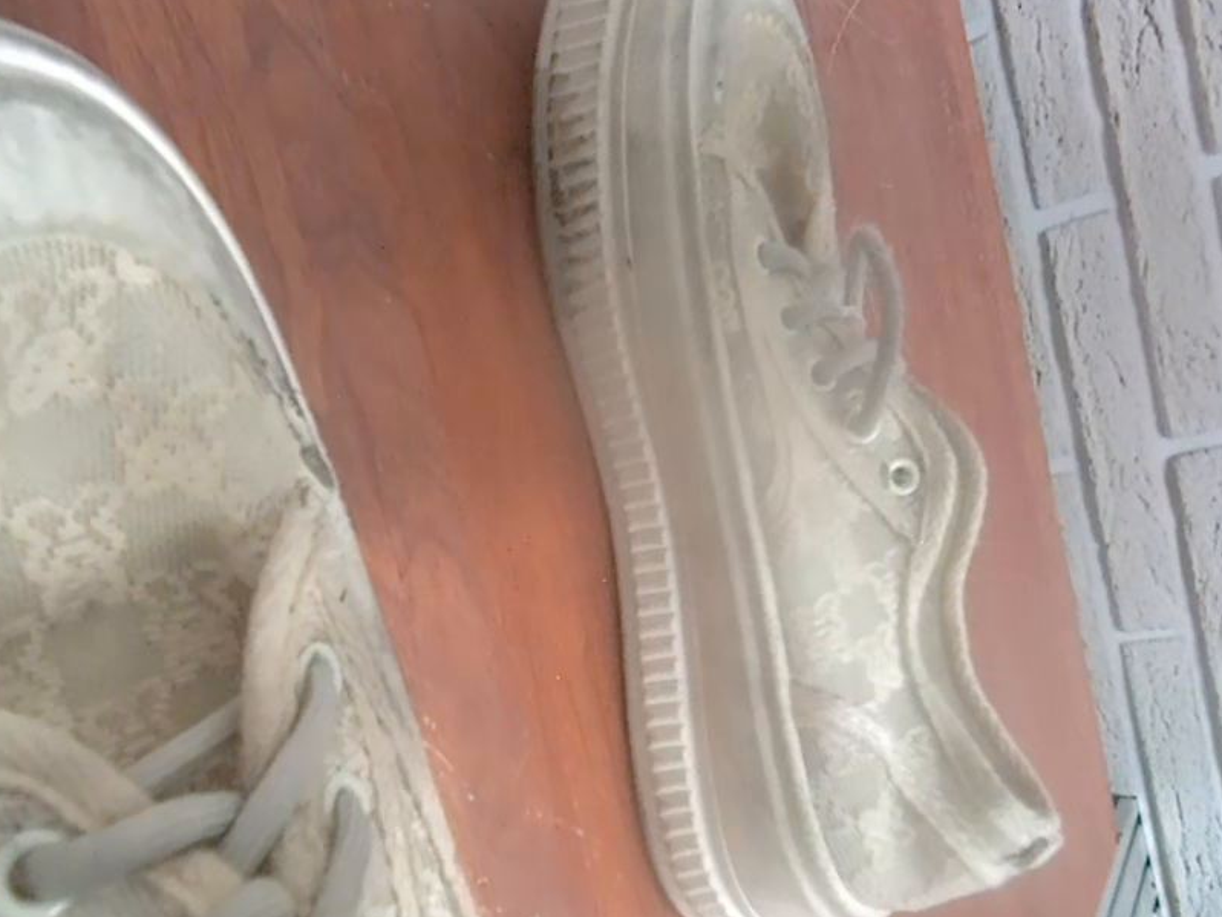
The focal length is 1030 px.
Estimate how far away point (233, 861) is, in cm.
11.2
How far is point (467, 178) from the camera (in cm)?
24.0
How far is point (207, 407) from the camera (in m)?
0.125
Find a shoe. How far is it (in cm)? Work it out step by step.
Pixel: (835, 778)
Edge pixels: (598, 453), (918, 385)
Span in the image = sqrt((918 - 598)^2 + (453 - 385)^2) = 327 px
Physical span: about 7.9 cm
Distance from the camera = focal length * physical span / span in the image = 1030 * 7.9 / 327 = 24.9 cm
